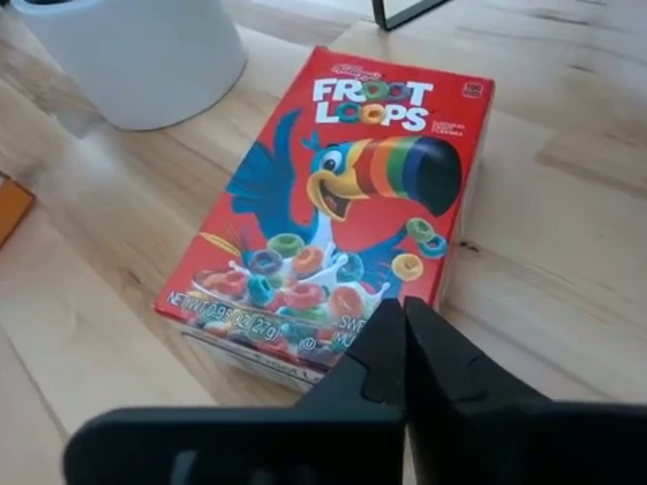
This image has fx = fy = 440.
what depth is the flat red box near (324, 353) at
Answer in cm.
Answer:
The estimated depth of the flat red box near (324, 353) from the camera is 11.0 cm.
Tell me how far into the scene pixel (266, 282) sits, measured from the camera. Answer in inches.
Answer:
From the lens, pixel (266, 282) is about 4.8 in away.
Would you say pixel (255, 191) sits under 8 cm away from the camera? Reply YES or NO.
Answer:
NO
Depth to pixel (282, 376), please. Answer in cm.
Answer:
Pixel (282, 376) has a depth from the camera of 13.1 cm.
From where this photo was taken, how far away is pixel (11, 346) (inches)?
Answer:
In this image, the depth of pixel (11, 346) is roughly 7.3 in.
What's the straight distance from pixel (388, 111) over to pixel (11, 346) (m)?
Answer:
The distance separating pixel (388, 111) and pixel (11, 346) is roughly 0.176 m.
